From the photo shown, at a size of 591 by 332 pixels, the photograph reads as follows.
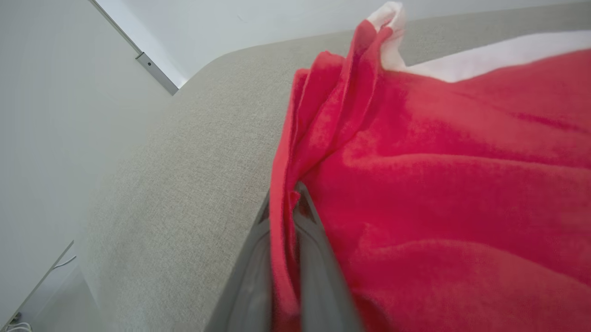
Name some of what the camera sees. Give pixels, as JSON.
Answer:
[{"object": "garment", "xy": [415, 184]}]

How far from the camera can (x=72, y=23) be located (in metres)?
0.75

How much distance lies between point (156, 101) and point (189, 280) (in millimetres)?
1108

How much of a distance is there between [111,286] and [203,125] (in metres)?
0.23

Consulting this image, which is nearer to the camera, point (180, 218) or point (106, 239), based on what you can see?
point (180, 218)

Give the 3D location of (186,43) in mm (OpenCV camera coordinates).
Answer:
(-386, -491, 778)

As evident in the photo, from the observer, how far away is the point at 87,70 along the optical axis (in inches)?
32.85

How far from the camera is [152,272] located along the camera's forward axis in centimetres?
22.3

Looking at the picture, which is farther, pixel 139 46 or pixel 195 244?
pixel 139 46

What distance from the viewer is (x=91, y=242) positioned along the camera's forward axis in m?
0.31

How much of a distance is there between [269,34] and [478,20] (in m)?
0.48

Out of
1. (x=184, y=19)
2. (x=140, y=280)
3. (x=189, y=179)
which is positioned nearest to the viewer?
(x=140, y=280)

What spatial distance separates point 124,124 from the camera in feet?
3.15

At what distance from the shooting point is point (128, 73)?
93.8 cm

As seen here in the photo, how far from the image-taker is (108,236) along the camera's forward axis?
0.30m

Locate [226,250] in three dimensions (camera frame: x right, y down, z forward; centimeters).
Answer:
(-5.8, 5.6, 18.9)

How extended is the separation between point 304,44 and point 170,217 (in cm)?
33.6

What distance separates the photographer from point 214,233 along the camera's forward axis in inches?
8.13
